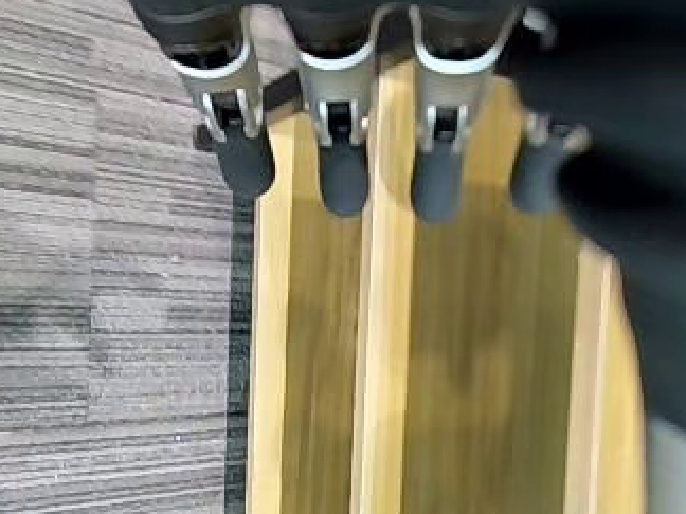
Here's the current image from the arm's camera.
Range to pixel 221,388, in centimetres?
68.8
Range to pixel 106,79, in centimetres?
64.1
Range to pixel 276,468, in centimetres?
60.8
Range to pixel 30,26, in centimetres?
61.4
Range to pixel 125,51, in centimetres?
64.8
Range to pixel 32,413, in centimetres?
61.1
